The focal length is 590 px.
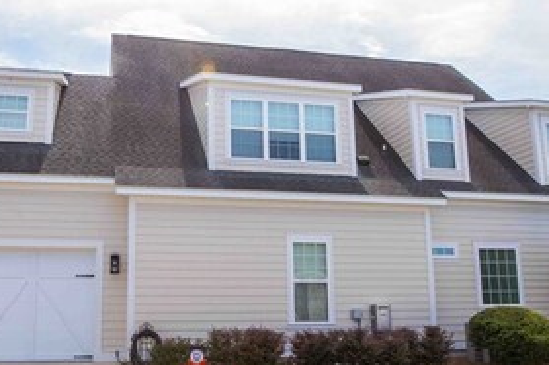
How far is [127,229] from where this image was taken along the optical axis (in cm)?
1256

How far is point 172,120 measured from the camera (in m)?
15.1

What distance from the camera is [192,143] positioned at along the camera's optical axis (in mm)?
14462

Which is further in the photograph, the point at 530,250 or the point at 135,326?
the point at 530,250

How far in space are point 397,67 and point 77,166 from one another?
11.9 meters

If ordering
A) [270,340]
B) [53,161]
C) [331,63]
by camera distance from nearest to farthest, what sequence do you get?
1. [270,340]
2. [53,161]
3. [331,63]

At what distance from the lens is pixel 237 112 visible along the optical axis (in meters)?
14.4

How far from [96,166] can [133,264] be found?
248cm

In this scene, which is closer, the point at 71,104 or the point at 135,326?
the point at 135,326

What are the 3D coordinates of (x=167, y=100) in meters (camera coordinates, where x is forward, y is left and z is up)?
(15.78, 2.95, 2.20)

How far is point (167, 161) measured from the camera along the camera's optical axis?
44.6 feet

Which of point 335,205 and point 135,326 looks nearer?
point 135,326

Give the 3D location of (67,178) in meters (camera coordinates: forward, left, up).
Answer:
(12.36, 4.50, 0.09)

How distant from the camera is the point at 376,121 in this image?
17.2 m

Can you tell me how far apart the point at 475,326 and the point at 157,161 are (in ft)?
25.9

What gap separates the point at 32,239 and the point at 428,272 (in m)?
9.10

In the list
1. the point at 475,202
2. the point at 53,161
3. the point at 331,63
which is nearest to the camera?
the point at 53,161

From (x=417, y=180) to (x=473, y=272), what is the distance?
2677 millimetres

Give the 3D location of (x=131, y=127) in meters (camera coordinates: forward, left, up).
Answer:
(14.39, 3.57, 1.36)

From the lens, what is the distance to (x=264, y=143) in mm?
14409

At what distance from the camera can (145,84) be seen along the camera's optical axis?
16.2 m

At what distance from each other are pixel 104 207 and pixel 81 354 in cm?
320

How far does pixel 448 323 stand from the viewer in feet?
48.5
